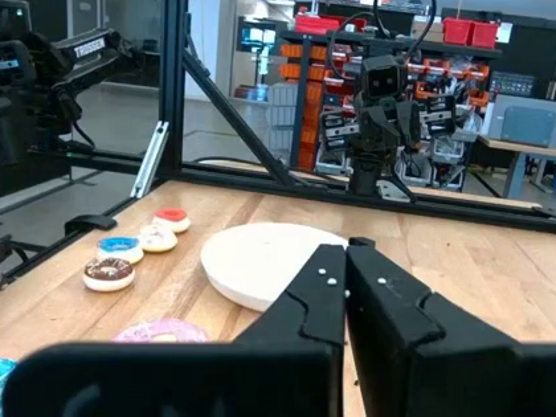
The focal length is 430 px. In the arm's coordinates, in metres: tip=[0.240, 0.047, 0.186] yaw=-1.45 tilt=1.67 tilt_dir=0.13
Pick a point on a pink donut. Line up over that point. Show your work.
Pink donut: at (150, 330)
Going straight down, the gripper lands: below the picture
Gap right in the picture ≈ -0.116 m
Gap up in the picture ≈ 0.193 m
Picture right, in the arm's axes = (cos(yaw), sin(yaw)) = (cos(-1.45), sin(-1.45)) = (0.121, -0.993)
Picture up, in the arm's axes = (-sin(yaw), cos(yaw)) = (0.993, 0.121)
Move = gap right * picture right + gap up * picture up = -0.116 * (0.121, -0.993) + 0.193 * (0.993, 0.121) = (0.178, 0.139) m
Target = tip + move = (0.240, 0.047) + (0.178, 0.139) = (0.418, 0.186) m
Length of the move = sqrt(0.178^2 + 0.139^2) = 0.226 m
Lined up already (within 0.02 m)? 0.226 >= 0.02, so no
